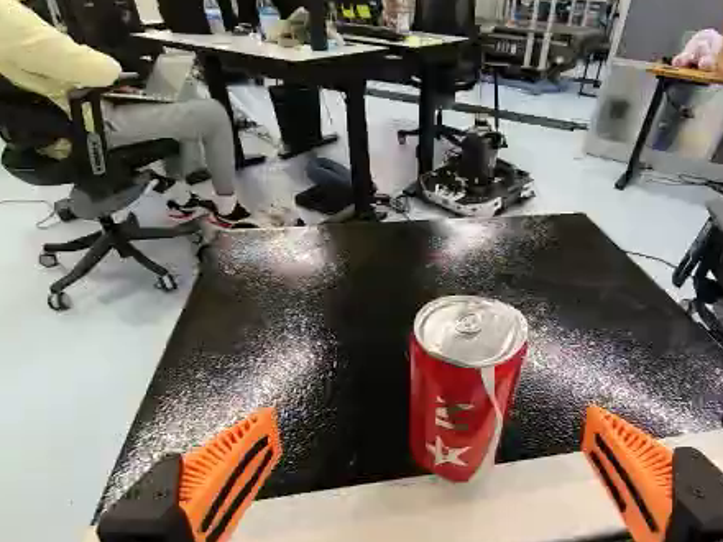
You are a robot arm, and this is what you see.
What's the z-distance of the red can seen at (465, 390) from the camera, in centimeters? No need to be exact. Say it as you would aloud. seventeen centimetres
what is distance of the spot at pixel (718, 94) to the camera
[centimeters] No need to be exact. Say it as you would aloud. two hundred forty-two centimetres
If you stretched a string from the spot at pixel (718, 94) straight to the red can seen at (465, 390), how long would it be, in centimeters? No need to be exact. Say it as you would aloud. three hundred forty-eight centimetres
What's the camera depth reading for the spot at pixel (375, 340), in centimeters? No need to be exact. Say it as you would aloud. thirty-two centimetres
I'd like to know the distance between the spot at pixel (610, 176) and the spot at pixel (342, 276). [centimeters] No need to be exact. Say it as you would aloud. three hundred eleven centimetres
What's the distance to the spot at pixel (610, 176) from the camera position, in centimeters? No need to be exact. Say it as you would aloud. two hundred seventy-eight centimetres
